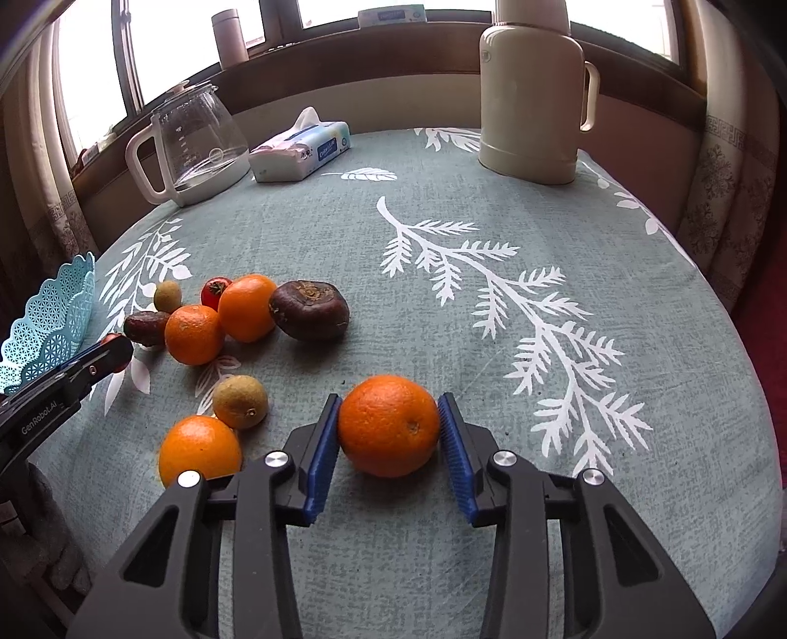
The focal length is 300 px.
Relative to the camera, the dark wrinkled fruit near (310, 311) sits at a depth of 0.147 m.
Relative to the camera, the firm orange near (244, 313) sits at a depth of 0.155 m.
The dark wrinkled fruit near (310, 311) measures 0.041 m across.
